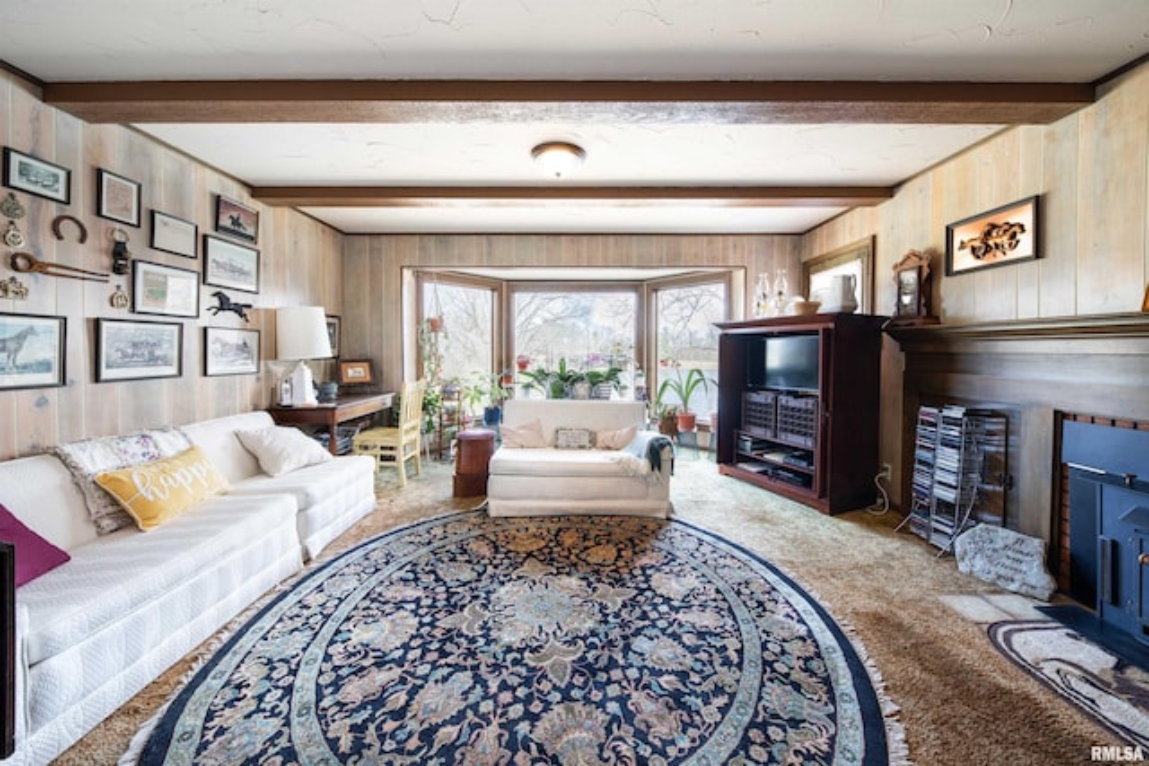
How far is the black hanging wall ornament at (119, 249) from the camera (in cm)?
248.2
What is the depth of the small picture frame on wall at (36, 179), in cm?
211.8
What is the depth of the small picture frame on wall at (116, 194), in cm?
247.1
